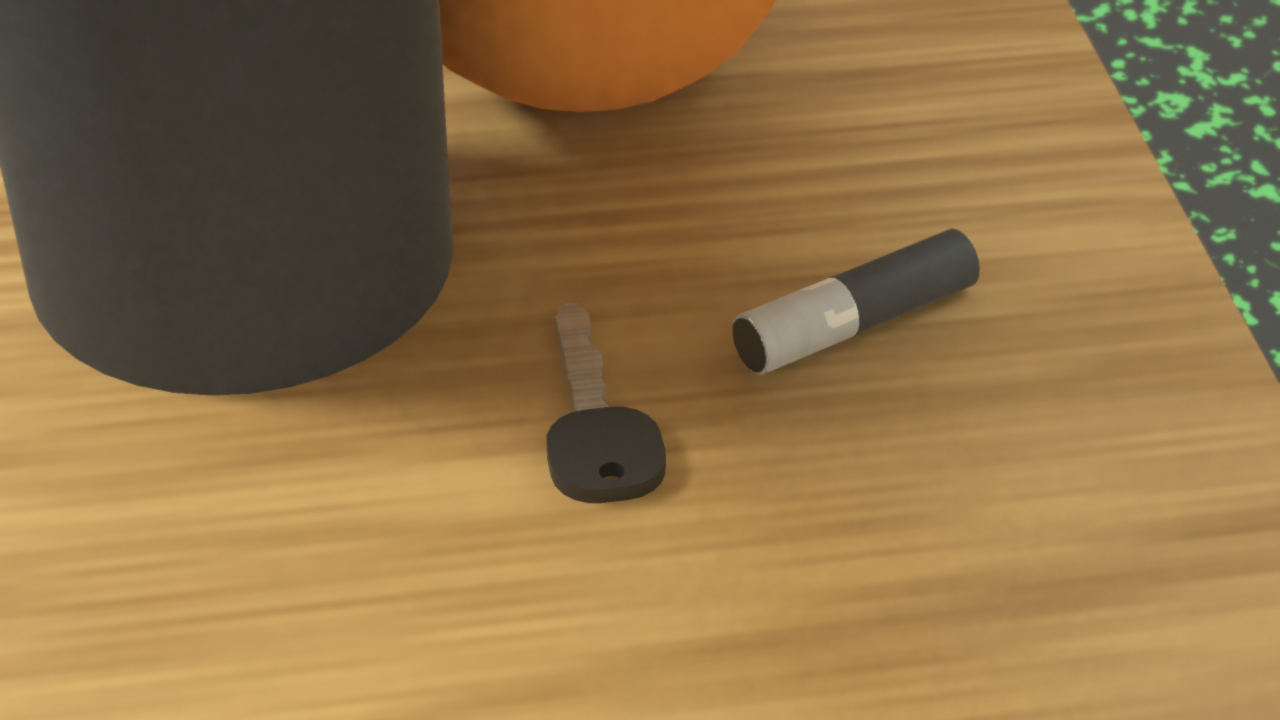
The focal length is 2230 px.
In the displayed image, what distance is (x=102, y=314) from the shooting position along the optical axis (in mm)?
354

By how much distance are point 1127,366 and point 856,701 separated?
87mm

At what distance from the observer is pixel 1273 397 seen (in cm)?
36.3

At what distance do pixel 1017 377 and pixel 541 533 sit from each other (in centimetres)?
8.5

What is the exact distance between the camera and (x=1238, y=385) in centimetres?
36.5

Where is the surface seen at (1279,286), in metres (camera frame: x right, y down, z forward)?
(0.186, -0.021, 0.650)

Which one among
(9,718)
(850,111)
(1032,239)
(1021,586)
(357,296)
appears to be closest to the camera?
(9,718)

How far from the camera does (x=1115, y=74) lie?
73.1 centimetres

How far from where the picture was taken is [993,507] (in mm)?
344

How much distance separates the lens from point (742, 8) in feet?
1.28

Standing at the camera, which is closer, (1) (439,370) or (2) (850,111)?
(1) (439,370)

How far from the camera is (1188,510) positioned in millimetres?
344

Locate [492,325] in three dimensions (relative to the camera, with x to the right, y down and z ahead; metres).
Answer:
(-0.025, -0.006, 0.374)

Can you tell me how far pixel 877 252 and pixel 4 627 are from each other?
0.525ft

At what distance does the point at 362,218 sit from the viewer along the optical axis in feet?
1.15

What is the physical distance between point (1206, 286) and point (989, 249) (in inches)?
1.48

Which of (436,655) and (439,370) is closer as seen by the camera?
(436,655)
